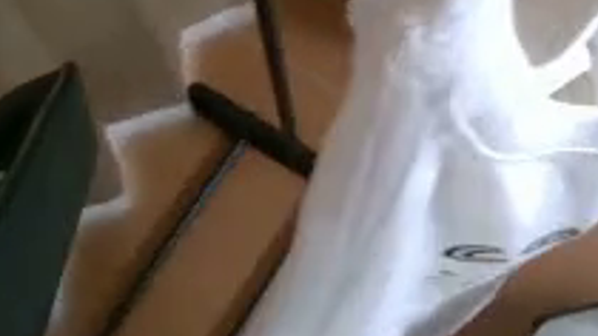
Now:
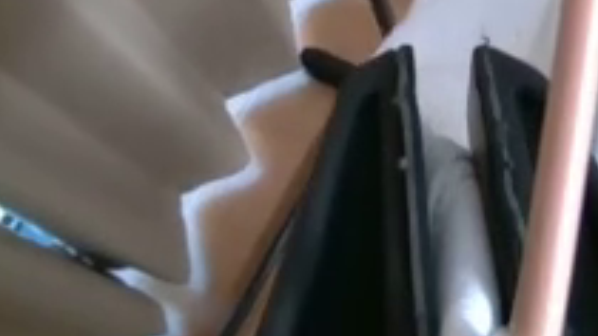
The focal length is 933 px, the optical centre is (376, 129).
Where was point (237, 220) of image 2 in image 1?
[102, 251]
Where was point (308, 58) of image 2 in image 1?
[195, 93]
